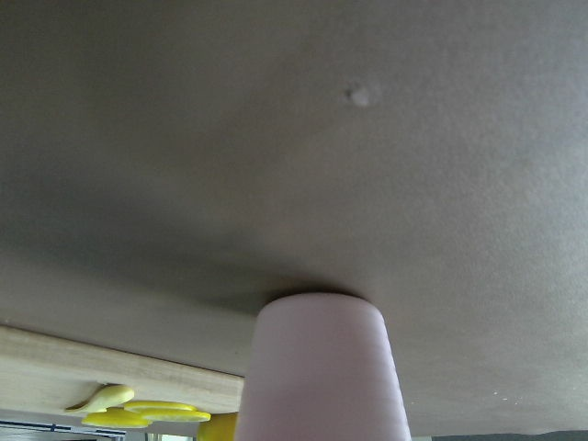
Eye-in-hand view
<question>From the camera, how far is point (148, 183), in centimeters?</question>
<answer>Maybe 12 centimeters.</answer>
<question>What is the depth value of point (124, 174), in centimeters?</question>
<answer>The camera is 11 centimeters from point (124, 174).</answer>
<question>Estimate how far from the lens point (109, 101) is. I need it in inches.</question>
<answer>Roughly 4 inches.</answer>
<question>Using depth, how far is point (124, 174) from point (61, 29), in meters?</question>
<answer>They're about 0.04 meters apart.</answer>
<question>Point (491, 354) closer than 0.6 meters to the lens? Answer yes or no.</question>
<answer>yes</answer>
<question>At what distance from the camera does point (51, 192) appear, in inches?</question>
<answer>I'd estimate 5 inches.</answer>
